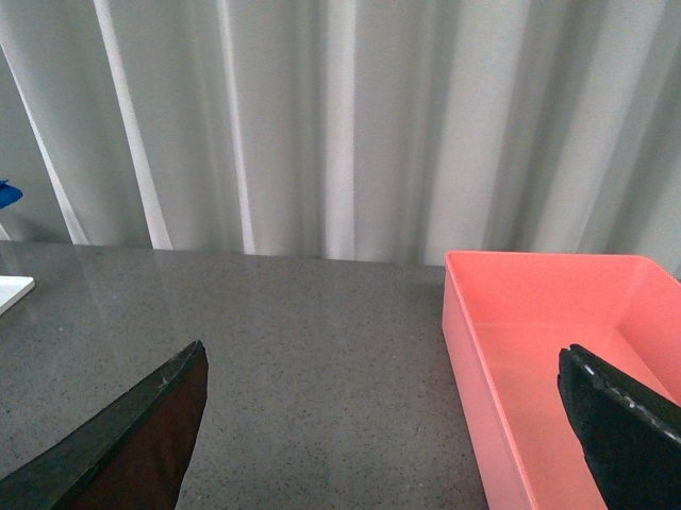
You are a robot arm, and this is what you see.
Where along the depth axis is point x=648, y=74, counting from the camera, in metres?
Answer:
It's 0.508 metres away.
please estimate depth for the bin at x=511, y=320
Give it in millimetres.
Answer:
Roughly 544 millimetres from the viewpoint.
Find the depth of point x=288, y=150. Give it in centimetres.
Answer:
Somewhere near 62.8 centimetres.
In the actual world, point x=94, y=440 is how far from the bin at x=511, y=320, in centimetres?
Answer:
approx 54.5 centimetres
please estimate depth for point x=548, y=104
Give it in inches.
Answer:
It's roughly 22.4 inches from the lens.
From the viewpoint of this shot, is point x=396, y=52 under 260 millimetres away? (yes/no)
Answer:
No
